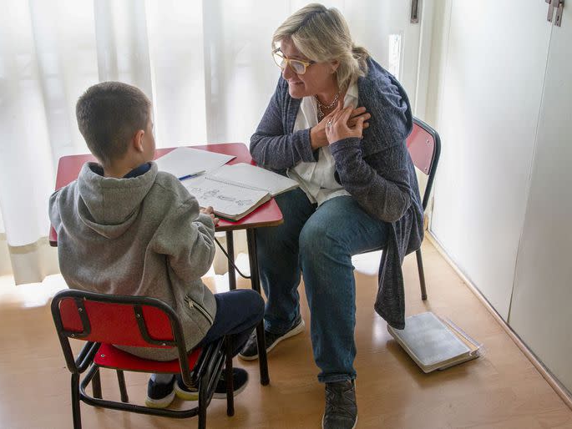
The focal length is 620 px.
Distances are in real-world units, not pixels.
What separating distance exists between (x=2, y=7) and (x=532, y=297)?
202 cm

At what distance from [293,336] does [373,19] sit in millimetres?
1252

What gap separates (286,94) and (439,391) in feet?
3.45

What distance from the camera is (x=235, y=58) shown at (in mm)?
2344

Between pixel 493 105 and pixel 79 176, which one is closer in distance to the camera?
pixel 79 176

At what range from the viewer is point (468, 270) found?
250 cm

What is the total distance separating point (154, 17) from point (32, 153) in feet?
2.23

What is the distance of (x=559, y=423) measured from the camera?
70.5 inches

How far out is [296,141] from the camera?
187 centimetres

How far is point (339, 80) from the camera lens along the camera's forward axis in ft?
5.90

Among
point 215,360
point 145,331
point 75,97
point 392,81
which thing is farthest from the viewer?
point 75,97

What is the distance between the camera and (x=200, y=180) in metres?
1.78

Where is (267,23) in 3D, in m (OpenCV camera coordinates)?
(-0.07, -0.72, 2.33)

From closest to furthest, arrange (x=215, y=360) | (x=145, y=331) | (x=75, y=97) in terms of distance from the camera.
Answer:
(x=145, y=331) → (x=215, y=360) → (x=75, y=97)

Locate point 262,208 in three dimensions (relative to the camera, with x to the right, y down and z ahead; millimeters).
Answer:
(-62, -17, 1645)

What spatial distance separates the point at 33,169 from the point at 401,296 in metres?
1.44

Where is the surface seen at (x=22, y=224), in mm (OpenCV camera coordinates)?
(-1016, 40, 2382)

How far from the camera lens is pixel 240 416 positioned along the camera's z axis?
6.03 ft

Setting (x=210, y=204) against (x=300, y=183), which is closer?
(x=210, y=204)

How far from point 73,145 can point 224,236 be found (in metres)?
0.71

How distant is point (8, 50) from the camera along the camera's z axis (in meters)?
2.15

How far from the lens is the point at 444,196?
2.66 metres

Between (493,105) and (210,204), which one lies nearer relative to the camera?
(210,204)
